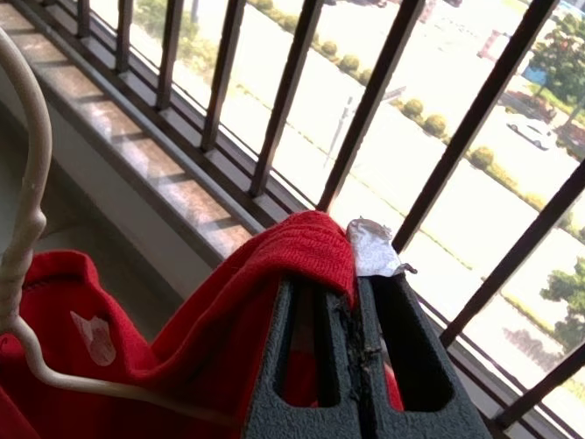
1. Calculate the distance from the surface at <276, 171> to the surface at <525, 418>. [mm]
547 millimeters
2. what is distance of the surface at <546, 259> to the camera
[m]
0.676 meters
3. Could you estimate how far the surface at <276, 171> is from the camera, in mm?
992 millimeters
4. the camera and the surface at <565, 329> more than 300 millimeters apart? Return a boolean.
true
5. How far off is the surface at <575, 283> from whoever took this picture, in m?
0.657 meters
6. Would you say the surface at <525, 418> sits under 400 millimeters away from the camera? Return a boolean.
false
